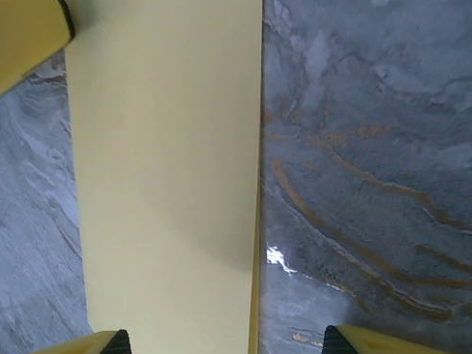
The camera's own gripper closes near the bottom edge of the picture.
Query: Would the tool's pointing direction hit within 3.2 centimeters of the yellow paper sheet located at <164, 51>? (yes/no)
Result: no
Query: So how far away from us is the yellow paper sheet located at <164, 51> in this picture?
Result: 11.5 centimeters
